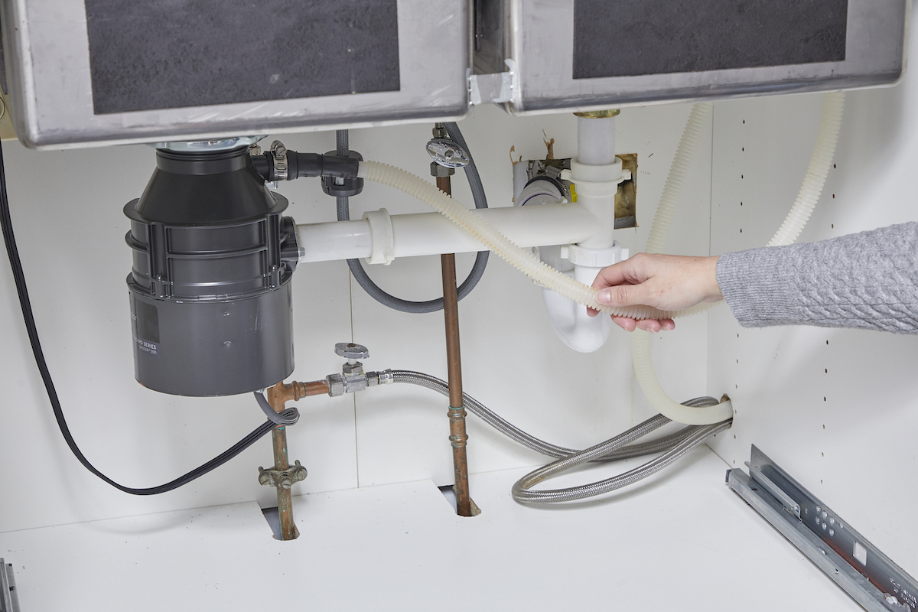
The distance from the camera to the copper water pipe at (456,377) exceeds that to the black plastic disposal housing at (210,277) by 0.41m.
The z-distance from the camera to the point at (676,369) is 1.91m.
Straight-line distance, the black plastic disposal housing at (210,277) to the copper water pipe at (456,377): 0.49m.
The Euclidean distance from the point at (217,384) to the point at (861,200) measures 0.76m.
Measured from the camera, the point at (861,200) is 1.50m away.
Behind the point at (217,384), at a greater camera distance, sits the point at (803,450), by 0.32m.
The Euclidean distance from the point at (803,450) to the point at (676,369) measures 0.29m.
